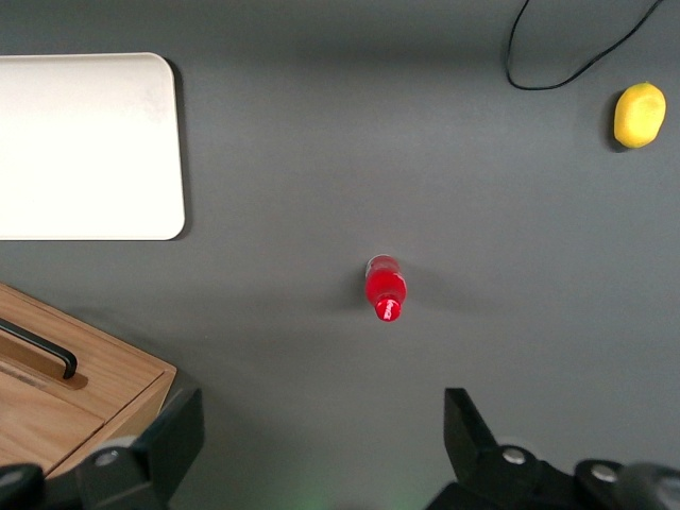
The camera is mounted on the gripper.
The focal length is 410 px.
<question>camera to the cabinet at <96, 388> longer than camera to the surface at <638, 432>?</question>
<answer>Nope</answer>
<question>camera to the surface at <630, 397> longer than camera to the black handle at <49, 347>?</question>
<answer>Yep</answer>
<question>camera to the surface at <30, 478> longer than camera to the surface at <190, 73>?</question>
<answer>Nope</answer>
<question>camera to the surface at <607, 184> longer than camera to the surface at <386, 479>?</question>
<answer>Nope</answer>
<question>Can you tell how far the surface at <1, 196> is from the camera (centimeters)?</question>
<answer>63.5</answer>
